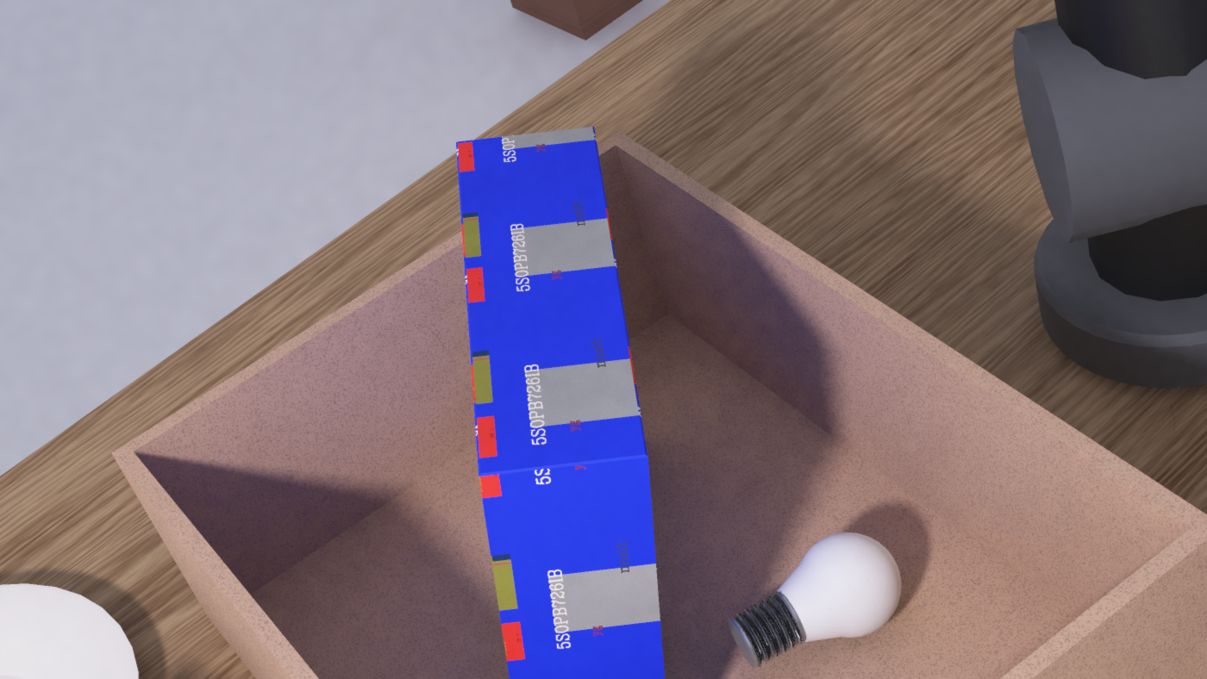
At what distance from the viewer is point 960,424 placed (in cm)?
86.8

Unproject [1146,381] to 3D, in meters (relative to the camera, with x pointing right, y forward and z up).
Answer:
(0.260, 0.966, -0.020)

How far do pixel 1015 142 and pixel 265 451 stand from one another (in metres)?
0.456

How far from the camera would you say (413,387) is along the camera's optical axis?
101.8 cm

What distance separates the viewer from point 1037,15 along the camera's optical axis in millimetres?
1219

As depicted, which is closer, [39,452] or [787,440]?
[787,440]

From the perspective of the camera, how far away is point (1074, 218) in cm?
91.0

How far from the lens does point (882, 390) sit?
0.917 metres

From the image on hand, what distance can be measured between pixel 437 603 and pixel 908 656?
23.5cm

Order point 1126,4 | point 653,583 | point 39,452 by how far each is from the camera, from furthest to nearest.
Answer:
point 39,452, point 1126,4, point 653,583

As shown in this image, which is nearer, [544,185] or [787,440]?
[544,185]

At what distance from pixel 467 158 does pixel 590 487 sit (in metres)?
0.207

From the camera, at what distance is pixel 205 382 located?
1.160 meters

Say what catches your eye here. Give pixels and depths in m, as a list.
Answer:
- box (557, 412): 0.763 m

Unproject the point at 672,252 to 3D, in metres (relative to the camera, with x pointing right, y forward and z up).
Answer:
(0.036, 1.040, 0.045)

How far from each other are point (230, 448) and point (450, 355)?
123mm

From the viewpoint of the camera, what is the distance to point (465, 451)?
1.057 m

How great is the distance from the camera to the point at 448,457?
1.054 meters
